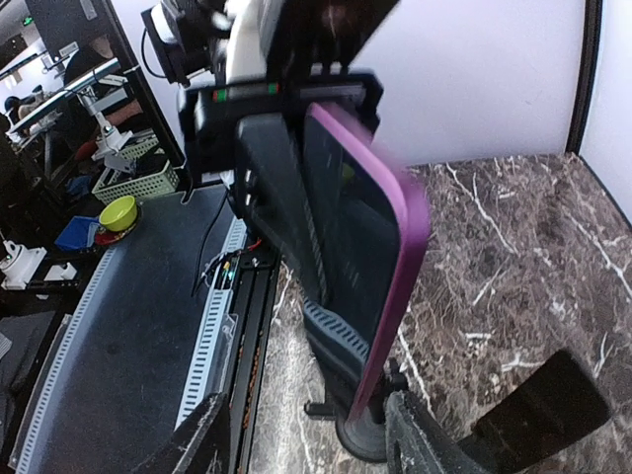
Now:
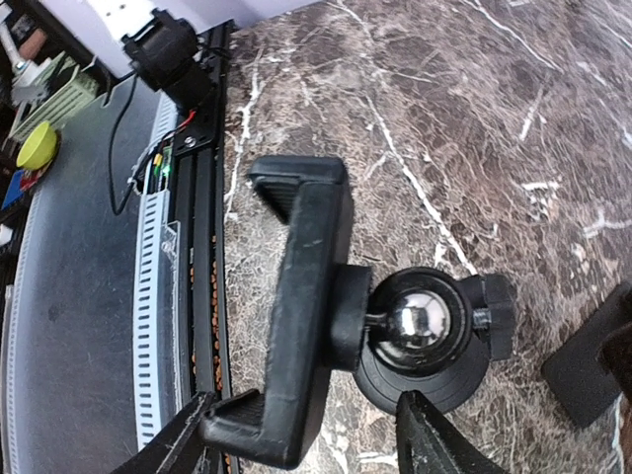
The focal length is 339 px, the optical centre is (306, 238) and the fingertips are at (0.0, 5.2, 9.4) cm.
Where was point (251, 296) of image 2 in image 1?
[280, 373]
